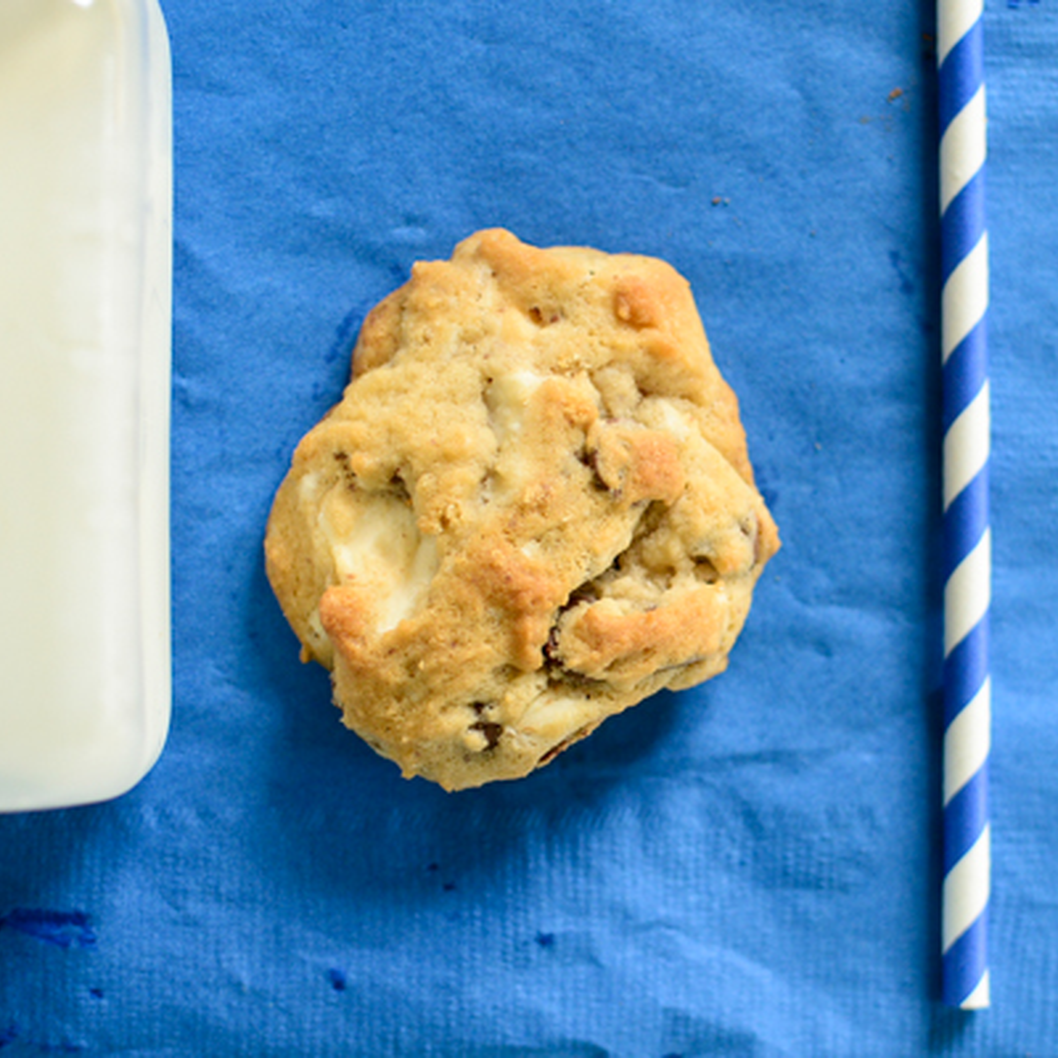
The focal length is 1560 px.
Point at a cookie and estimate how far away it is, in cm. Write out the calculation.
Pixel: (519, 511)
Endpoints: (403, 771), (630, 257)
Apparent size = sqrt((630 - 403)**2 + (771 - 257)**2) = 562 px
Physical size ~ 6.8 cm
Distance = focal length * physical size / apparent size = 1560 * 6.8 / 562 = 18.9 cm
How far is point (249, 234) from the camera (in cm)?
20.4
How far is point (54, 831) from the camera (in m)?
0.201
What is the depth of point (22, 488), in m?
0.181
